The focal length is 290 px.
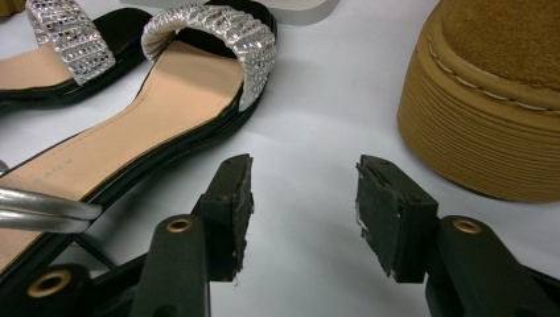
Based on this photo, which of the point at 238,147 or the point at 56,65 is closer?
the point at 238,147

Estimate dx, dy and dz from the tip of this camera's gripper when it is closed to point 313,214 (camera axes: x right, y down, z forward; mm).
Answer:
(7, 17, 20)

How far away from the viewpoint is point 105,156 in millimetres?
126

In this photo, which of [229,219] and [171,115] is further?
[171,115]

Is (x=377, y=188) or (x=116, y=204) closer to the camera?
(x=377, y=188)

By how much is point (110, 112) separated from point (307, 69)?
141 mm

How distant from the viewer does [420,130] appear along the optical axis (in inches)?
4.77

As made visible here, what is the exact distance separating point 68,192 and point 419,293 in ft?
0.460

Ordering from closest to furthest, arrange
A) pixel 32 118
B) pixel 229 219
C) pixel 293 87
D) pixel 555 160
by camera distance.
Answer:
pixel 229 219 < pixel 555 160 < pixel 293 87 < pixel 32 118

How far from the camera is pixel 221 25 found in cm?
14.4

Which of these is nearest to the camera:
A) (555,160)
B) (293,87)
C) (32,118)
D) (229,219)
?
(229,219)

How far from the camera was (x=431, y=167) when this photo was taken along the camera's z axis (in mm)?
127

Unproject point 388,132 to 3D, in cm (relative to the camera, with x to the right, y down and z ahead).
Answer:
(5.7, -1.4, 14.7)

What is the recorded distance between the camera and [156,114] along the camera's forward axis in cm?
15.7

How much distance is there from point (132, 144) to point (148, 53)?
0.314 feet

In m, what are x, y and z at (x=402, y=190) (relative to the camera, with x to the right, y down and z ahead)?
(0.031, 0.008, 0.072)

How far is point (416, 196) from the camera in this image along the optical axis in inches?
2.72

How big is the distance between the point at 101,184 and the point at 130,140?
0.090ft

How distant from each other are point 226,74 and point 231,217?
121mm

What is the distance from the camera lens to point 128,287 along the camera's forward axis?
0.064 m

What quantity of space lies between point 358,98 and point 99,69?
0.185 m

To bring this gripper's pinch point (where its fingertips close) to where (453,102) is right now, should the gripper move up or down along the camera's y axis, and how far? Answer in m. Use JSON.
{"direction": "up", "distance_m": 0.029}

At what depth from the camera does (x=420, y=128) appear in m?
0.121

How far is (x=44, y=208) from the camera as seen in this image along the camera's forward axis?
94 mm

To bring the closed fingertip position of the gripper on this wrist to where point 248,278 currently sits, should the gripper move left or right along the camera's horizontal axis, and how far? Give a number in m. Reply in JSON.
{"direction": "left", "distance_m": 0.022}

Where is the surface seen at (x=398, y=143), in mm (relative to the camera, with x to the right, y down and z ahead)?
(60, -8, 143)

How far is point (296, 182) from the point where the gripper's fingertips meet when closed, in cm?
3.1
